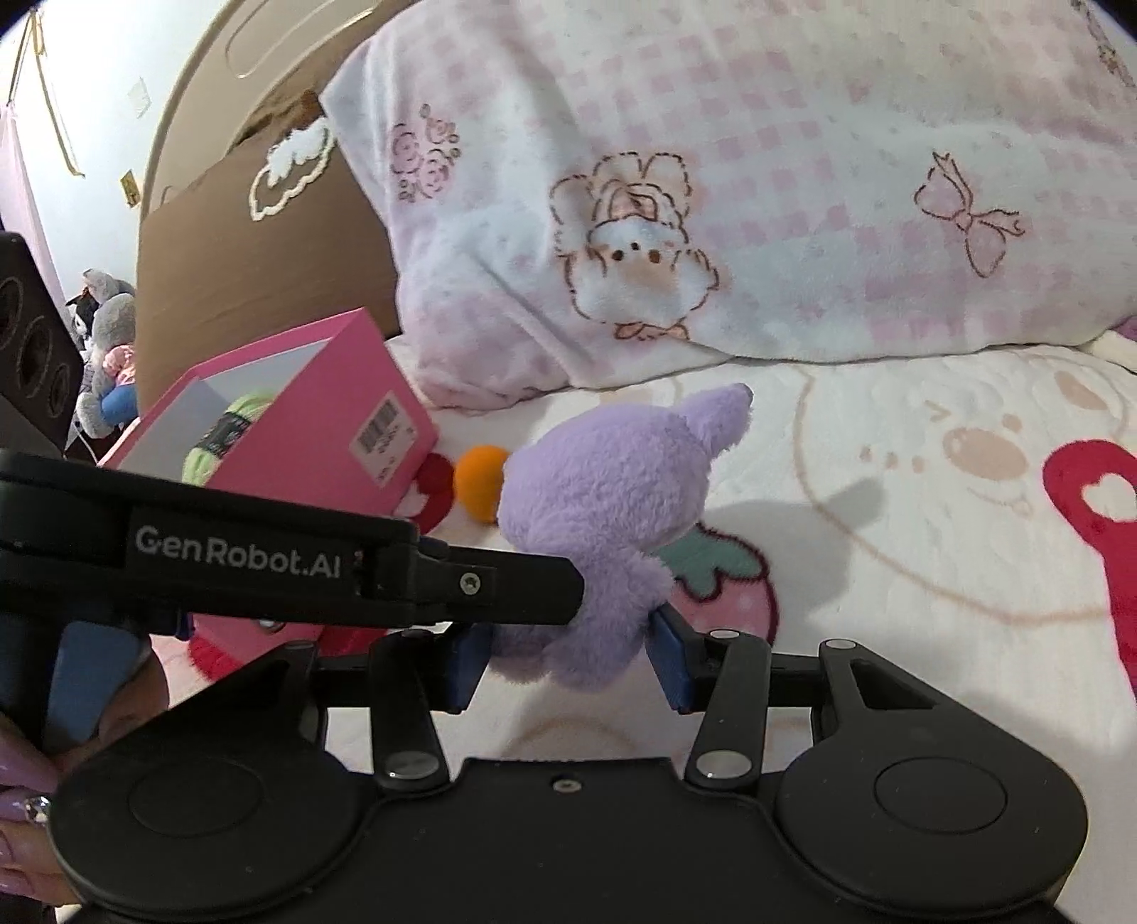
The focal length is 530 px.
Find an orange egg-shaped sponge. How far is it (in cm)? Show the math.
Pixel: (480, 473)
Endpoints: (470, 516), (484, 445)
Span in the image = sqrt((484 - 470)**2 + (516 - 445)**2) = 72 px
Physical span ~ 4.0 cm
Depth = focal length * physical span / span in the image = 530 * 4.0 / 72 = 29.4 cm
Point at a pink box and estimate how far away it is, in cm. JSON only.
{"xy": [345, 434], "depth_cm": 28.8}
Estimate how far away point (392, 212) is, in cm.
36.4
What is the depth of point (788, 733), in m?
0.156
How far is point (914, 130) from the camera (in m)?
0.205
